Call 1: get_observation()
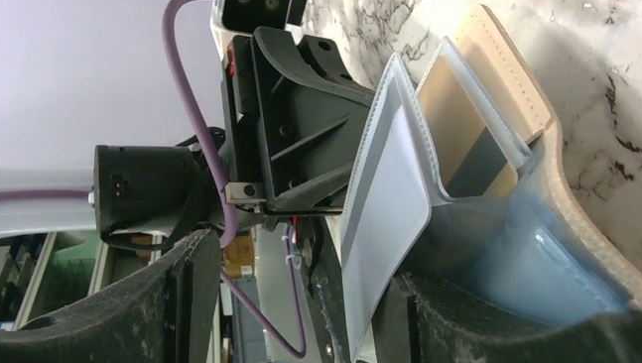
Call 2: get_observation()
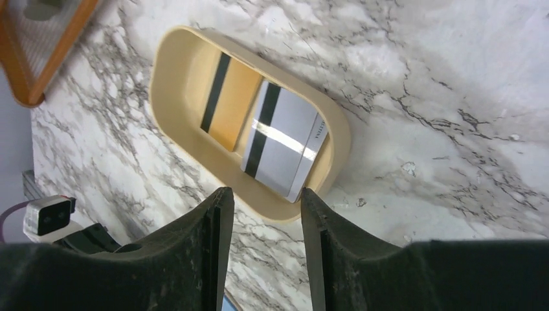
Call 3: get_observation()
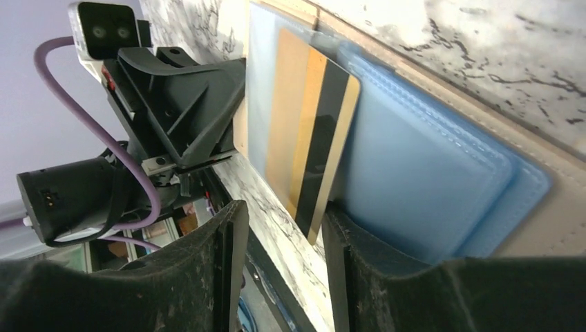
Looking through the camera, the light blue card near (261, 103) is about 153 mm away.
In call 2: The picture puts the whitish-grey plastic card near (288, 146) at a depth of 232 mm.
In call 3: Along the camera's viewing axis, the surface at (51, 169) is 230 mm out.
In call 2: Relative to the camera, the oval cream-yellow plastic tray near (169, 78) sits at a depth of 272 mm.
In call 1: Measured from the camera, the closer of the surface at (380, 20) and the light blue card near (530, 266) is the light blue card near (530, 266).
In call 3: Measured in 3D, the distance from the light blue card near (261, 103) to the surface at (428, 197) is 95 mm.
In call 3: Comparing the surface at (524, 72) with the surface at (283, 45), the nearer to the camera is the surface at (524, 72).
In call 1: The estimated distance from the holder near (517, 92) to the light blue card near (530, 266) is 44 mm.
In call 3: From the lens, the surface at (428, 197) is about 87 mm away.
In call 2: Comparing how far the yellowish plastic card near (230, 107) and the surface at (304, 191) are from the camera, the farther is the yellowish plastic card near (230, 107).
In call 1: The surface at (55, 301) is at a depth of 2347 mm.
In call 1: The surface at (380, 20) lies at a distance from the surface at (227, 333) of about 2225 mm.
